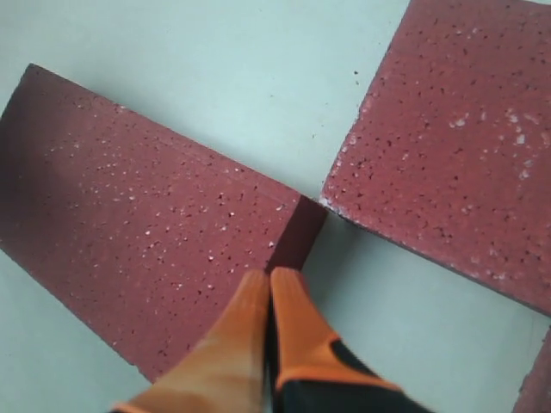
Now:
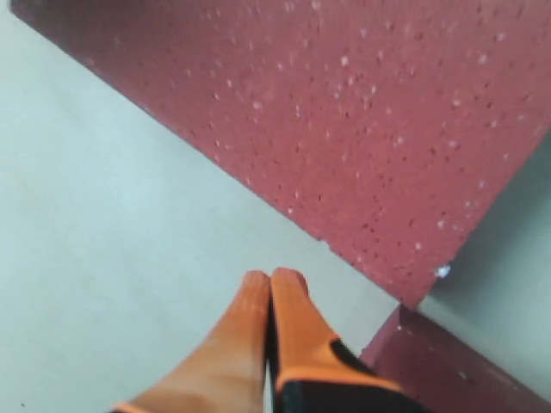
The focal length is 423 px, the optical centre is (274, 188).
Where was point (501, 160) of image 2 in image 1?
hidden
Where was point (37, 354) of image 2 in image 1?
out of view
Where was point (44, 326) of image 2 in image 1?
out of view
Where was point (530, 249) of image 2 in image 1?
hidden
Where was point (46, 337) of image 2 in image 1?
out of view
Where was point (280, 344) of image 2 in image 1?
on the gripper
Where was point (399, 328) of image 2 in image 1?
out of view
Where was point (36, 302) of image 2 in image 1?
out of view
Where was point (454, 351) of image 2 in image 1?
out of view
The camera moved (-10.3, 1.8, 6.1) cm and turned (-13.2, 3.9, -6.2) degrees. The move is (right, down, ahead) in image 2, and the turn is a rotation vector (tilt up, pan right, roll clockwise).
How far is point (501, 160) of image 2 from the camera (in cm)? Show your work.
Same point in image 1: hidden, so can't triangulate
Depth ≈ 14.3 cm
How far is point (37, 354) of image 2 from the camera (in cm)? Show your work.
Same point in image 1: out of view, so can't triangulate
Depth ≈ 27.1 cm
